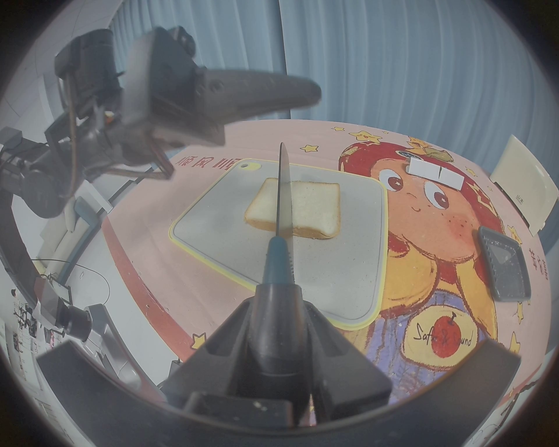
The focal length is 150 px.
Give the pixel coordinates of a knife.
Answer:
[282, 193]

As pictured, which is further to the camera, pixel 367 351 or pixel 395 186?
pixel 395 186

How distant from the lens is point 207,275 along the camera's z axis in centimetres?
14.2

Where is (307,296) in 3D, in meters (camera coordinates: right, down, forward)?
(0.023, 0.061, 0.117)

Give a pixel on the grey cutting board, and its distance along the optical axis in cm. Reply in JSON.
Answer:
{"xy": [221, 233], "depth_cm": 17.2}

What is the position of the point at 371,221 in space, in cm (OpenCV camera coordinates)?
(10.3, -0.2, 15.4)

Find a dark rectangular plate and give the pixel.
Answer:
[504, 270]

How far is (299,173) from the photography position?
0.23 meters

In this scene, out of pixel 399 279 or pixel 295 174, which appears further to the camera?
pixel 295 174

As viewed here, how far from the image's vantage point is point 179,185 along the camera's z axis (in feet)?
0.88

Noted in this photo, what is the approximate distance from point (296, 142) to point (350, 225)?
0.25 meters

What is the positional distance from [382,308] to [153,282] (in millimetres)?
240

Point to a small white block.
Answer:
[434, 172]

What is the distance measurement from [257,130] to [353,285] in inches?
18.76

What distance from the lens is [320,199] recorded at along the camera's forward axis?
16.8cm

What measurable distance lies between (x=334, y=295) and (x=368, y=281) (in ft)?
0.11

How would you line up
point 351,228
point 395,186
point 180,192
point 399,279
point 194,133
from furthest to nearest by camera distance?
point 180,192 → point 395,186 → point 351,228 → point 399,279 → point 194,133

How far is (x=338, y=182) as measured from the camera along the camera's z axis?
0.20 metres

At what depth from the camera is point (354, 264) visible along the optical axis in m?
0.13

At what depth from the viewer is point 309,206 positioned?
163 millimetres

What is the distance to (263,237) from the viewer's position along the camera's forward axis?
0.529ft
